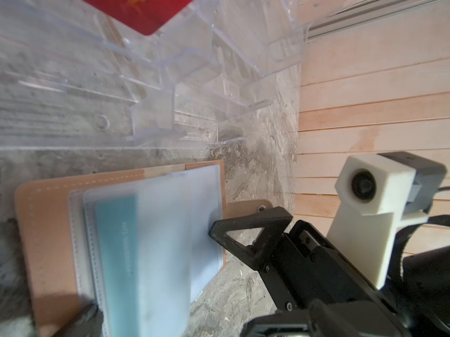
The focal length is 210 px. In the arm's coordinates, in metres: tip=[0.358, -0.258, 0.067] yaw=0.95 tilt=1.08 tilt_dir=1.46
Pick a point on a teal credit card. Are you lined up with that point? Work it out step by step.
Teal credit card: pixel (117, 252)
Where the gripper would land, going straight down: (137, 286)
Offset right in the image ≈ -0.013 m
Offset up in the image ≈ 0.021 m
Image right, in the arm's axes = (cos(yaw), sin(yaw)) = (cos(0.95), sin(0.95)) = (0.582, 0.813)
Image up, in the arm's axes = (-sin(yaw), cos(yaw)) = (-0.813, 0.582)
Move = offset right * image right + offset up * image up = -0.013 * (0.582, 0.813) + 0.021 * (-0.813, 0.582) = (-0.025, 0.002) m
New position = tip + move = (0.358, -0.258) + (-0.025, 0.002) = (0.333, -0.256) m
Distance to move = sqrt((-0.025)^2 + 0.002^2) = 0.025 m
Lined up (within 0.02 m)? 0.025 >= 0.02, so no
